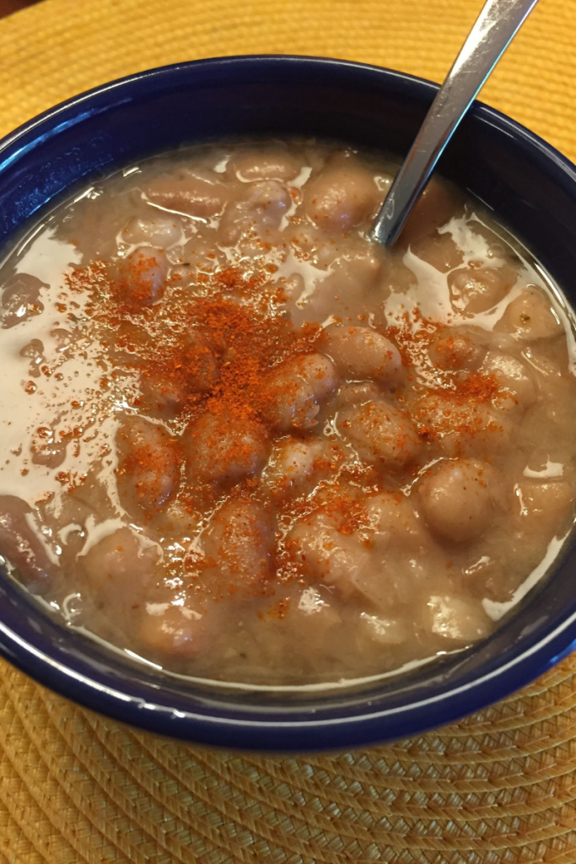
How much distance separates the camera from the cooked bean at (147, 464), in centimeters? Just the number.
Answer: 18.5
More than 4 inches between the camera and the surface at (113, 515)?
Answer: Yes
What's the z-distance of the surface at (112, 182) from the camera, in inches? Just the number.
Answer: 8.6
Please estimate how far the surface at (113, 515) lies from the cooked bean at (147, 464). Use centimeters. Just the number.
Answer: 1.0
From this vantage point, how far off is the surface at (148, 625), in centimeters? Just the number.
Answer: 17.5
